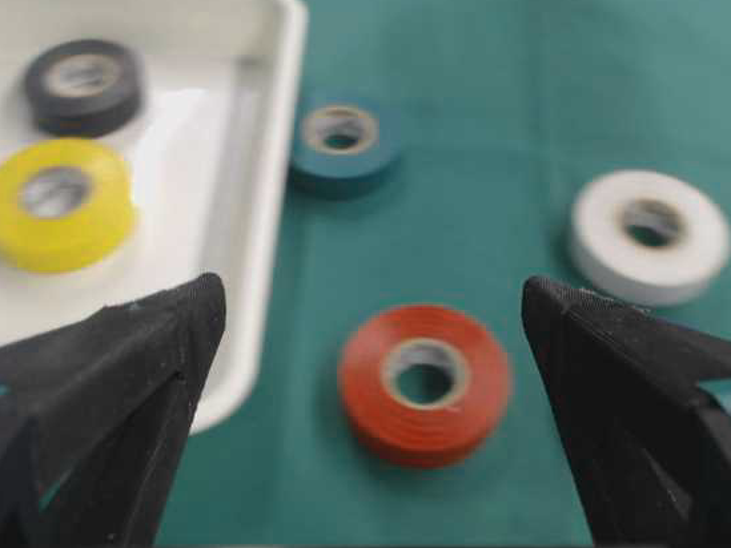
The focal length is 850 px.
1. Work out how far the surface at 289,399 is from the camera's viewpoint. Use a full sentence.
The range from the camera to the surface at 289,399 is 38.6 centimetres.
2. The surface at 342,4 or the surface at 29,157, farther from camera? Use a full sentence.
Seen from the camera, of the surface at 342,4 and the surface at 29,157 the further one is the surface at 342,4.
3. Do you think the surface at 79,285 or the surface at 188,48 is closer to the camera? Use a full sentence.
Between the surface at 79,285 and the surface at 188,48, the one that comes first in depth is the surface at 79,285.
4. is the surface at 438,196 further away than 30 centimetres from cam
yes
5. Estimate how far from the lens the surface at 730,91 is. Use a full sentence.
Relative to the camera, the surface at 730,91 sits at a depth of 52.2 centimetres.
